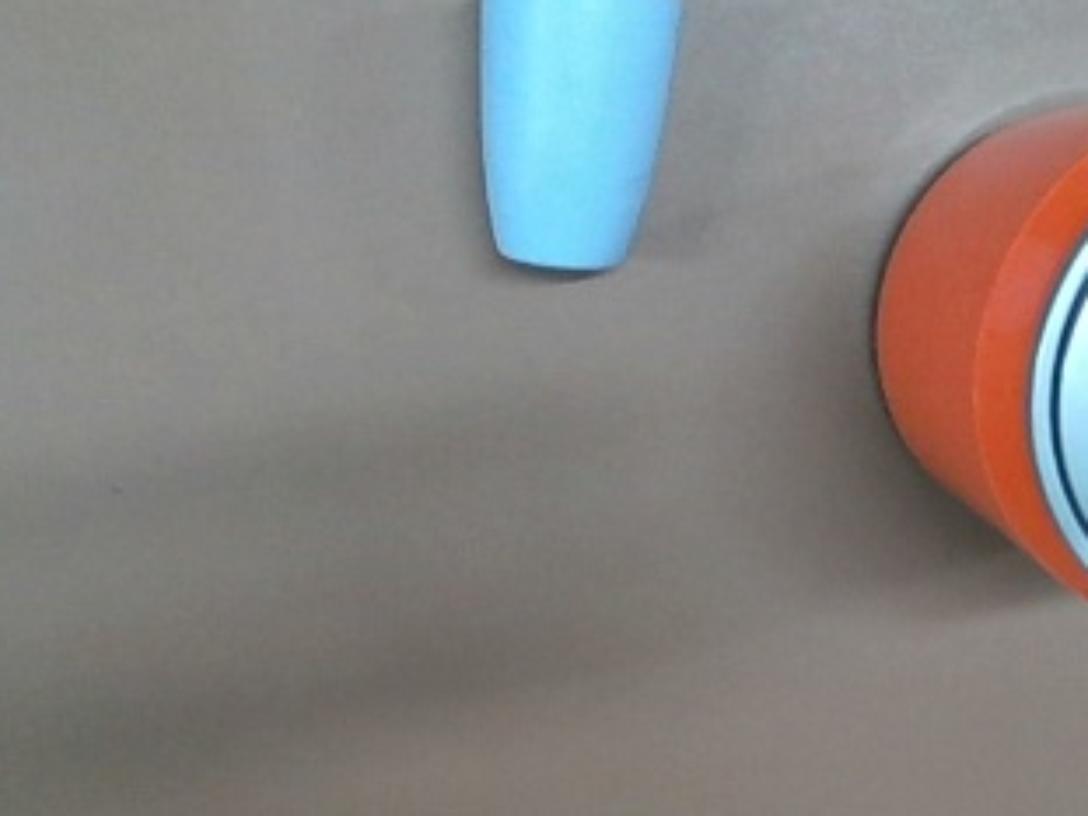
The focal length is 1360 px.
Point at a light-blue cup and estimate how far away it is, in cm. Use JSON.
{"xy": [575, 54], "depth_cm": 50.5}
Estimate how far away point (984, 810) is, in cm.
66.0
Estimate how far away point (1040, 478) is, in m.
0.410
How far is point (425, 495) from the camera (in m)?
0.614
